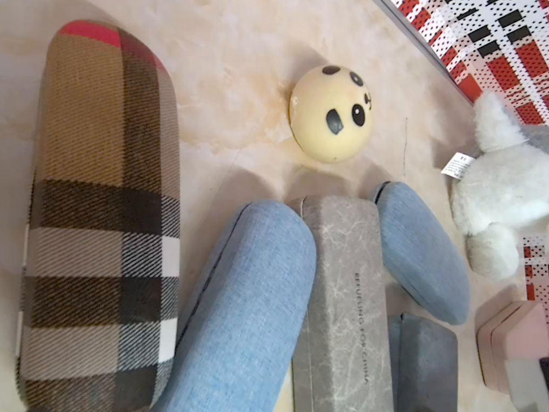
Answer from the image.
1. Need to know how much deeper the panda-faced ball at <329, 113> is than the plaid case at <100, 236>. In cm, please. Format: JSON
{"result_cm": 12.9}
2. For my depth test, please say which of the white plush dog at <530, 203> and the spot at pixel <158, 289> is the farther object. Format: JSON
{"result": "white plush dog at <530, 203>"}
3. the blue fabric case at <223, 348> further than 9 cm from cam
Format: JSON
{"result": true}
4. Find the depth of the spot at pixel <84, 132>. In cm, please. Format: JSON
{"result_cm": 13.2}
5. What's the depth to the spot at pixel <436, 89>, in cm? Format: JSON
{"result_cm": 48.4}
6. What depth would a depth sensor at the camera report for the spot at pixel <485, 290>, in cm? Format: JSON
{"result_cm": 49.8}
7. the depth at the spot at pixel <95, 63>, in cm? Format: JSON
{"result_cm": 14.1}
8. What's the range from the camera to the spot at pixel <393, 58>, in cm? Format: JSON
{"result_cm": 41.5}
